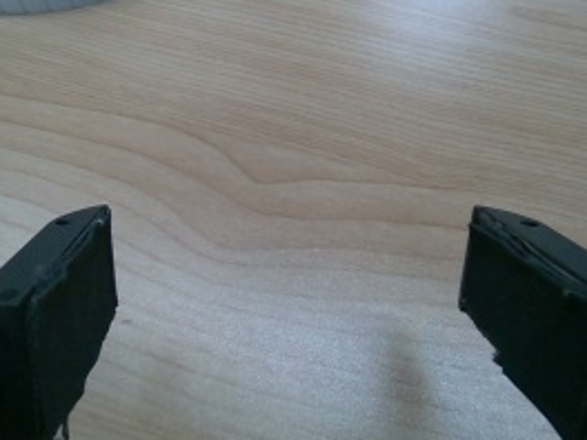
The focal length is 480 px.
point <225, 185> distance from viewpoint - 15 cm
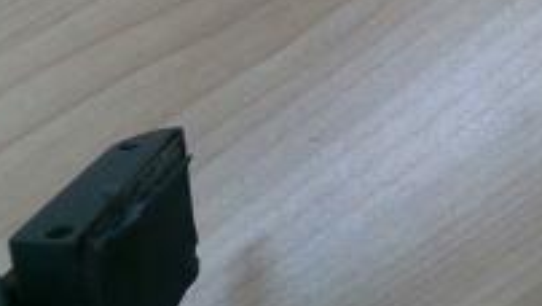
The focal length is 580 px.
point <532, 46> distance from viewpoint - 14 cm
